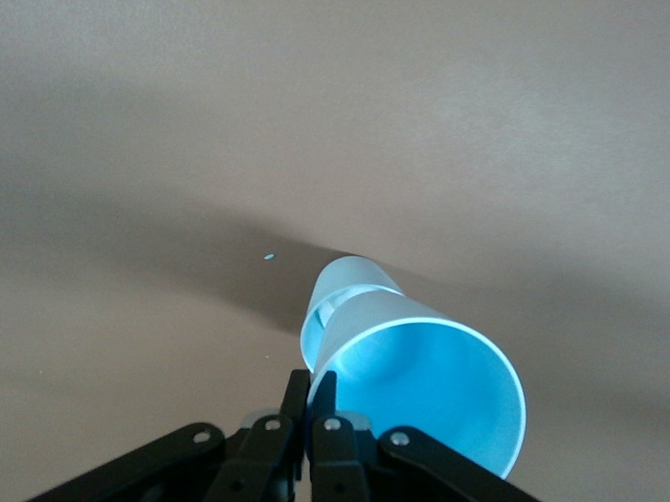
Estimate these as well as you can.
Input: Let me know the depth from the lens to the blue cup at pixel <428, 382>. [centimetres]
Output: 20.0 centimetres
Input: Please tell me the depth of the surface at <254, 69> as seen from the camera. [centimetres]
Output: 26.9 centimetres
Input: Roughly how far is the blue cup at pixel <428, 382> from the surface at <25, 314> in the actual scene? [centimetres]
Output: 31.4 centimetres
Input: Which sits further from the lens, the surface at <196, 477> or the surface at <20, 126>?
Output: the surface at <20, 126>
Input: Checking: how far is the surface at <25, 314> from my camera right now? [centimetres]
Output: 31.7 centimetres
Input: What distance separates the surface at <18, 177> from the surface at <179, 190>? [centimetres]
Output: 11.1 centimetres
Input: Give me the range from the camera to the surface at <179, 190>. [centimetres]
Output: 29.2 centimetres
